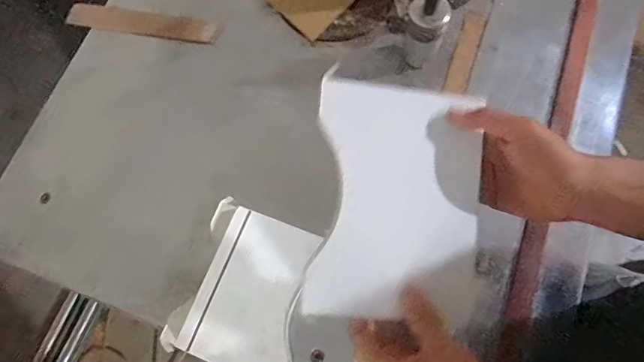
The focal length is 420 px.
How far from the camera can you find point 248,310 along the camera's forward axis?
1.715 feet

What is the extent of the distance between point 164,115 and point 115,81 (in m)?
0.09

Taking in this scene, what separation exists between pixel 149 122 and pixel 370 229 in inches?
18.28

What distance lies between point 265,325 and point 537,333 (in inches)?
13.21

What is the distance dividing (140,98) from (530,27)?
0.64m

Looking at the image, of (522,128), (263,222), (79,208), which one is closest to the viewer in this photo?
(522,128)

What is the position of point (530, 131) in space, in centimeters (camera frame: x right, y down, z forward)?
(16.7, -3.9, 33.7)

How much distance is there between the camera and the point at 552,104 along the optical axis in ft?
2.07

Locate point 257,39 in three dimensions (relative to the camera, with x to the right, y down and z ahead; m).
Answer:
(-0.105, -0.231, 0.685)

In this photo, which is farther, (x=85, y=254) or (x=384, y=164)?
(x=85, y=254)

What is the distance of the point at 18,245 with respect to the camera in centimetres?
59.4

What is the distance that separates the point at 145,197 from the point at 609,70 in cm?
76.8

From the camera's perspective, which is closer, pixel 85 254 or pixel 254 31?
pixel 85 254

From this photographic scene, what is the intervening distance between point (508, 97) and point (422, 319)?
17.15 inches

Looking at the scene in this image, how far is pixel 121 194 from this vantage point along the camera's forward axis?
0.66m

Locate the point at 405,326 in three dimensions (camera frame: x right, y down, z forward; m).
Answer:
(0.069, 0.119, 0.346)

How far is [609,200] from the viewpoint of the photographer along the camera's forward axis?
1.068 ft

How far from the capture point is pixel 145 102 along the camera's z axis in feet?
2.20

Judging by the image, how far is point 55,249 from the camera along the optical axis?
23.81 inches

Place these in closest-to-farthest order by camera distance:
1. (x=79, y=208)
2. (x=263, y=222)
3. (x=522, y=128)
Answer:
(x=522, y=128) < (x=263, y=222) < (x=79, y=208)

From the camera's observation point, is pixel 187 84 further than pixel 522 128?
Yes

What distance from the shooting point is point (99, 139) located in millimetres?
659

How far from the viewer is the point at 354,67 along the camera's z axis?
0.66 meters
